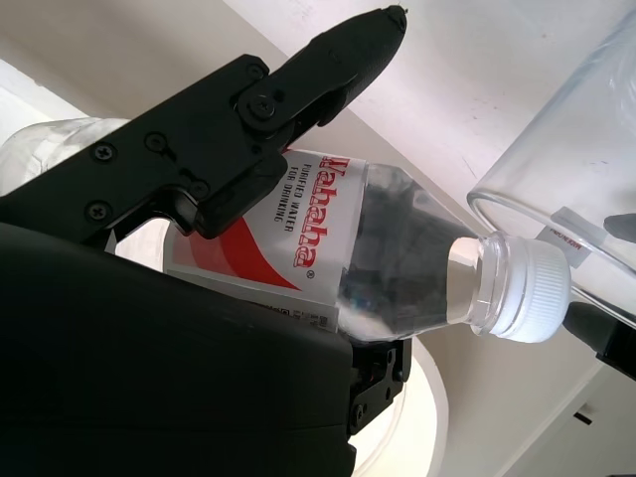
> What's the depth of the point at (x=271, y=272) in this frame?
About 9.1 cm.
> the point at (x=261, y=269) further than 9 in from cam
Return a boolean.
False
